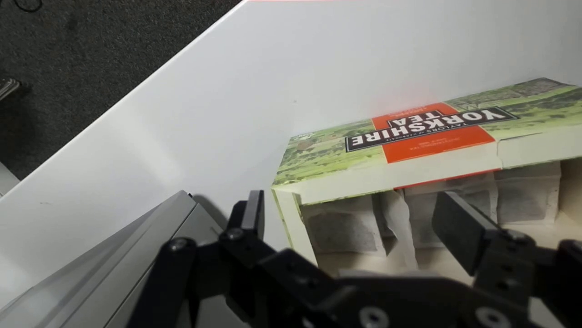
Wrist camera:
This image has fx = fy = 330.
Input: Of the surface at (x=342, y=120) and the box seen at (x=332, y=159), which one is farther from the camera?
Output: surface at (x=342, y=120)
Input: Which is the far one, the tea bag seen at (x=343, y=230) or the surface at (x=498, y=243)?
Output: tea bag seen at (x=343, y=230)
Input: distance between the surface at (x=353, y=47) and the box seen at (x=332, y=159) in centimeters?
Output: 12.0
Input: what is distance between the tea bag seen at (x=343, y=230) and the surface at (x=342, y=120)
Measure in centimeters.
Output: 11.4
Input: I want to know how far the surface at (x=353, y=47) is from the camera. Measure in centimeters.
Output: 31.5
Input: Estimate depth: the surface at (x=268, y=61). Measure in centimeters.
Output: 32.9
Input: Estimate the distance between the camera and the surface at (x=463, y=278). Measure in centimeters.
Output: 29.0
